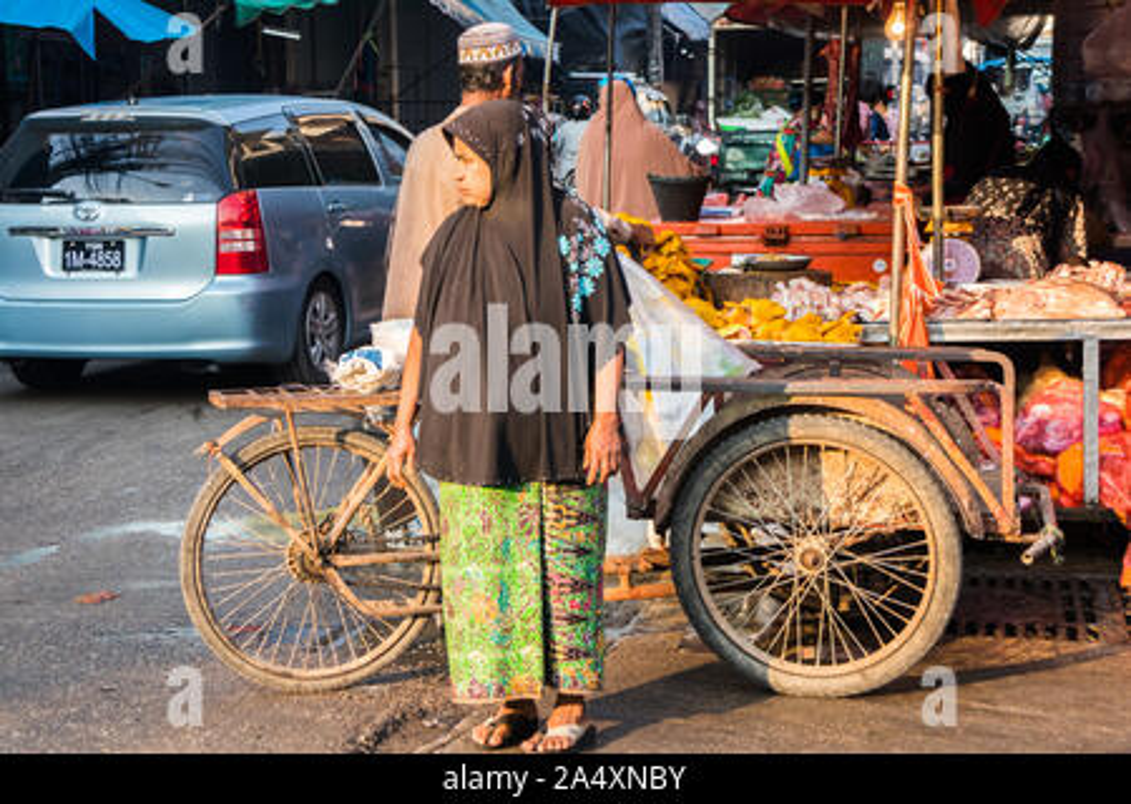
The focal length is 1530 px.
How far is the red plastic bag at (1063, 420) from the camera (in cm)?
525.8
